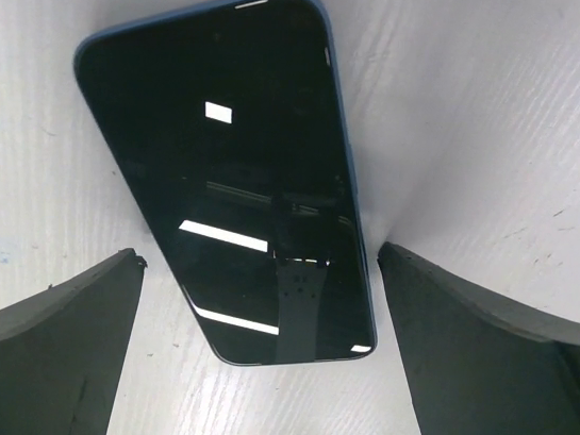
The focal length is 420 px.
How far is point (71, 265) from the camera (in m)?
0.17
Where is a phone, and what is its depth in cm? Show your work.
Pixel: (231, 167)
Opposite edges: (143, 214), (352, 162)
Size in the image = sqrt((352 - 143)^2 + (214 - 162)^2) = 215 px
Physical size: about 7.2 cm
Distance = focal length * physical size / size in the image = 420 * 7.2 / 215 = 14.1 cm
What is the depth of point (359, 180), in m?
0.14
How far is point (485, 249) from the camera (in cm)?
14.7
